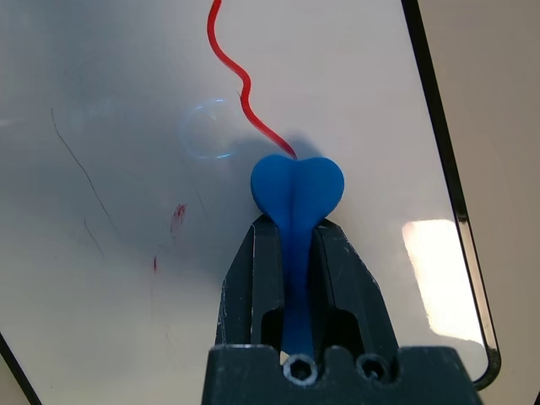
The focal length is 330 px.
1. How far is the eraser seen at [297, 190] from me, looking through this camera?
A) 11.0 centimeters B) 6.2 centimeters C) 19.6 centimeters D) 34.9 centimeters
A) 11.0 centimeters
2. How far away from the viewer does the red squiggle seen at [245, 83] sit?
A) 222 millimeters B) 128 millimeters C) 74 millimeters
B) 128 millimeters
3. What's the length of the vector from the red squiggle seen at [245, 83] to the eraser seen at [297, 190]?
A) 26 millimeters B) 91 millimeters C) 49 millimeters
C) 49 millimeters
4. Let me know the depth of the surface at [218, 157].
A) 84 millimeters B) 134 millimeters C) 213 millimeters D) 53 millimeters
B) 134 millimeters
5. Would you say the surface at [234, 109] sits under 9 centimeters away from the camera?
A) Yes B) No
B) No
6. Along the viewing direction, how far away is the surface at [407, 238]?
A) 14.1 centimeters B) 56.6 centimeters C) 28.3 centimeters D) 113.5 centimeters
A) 14.1 centimeters
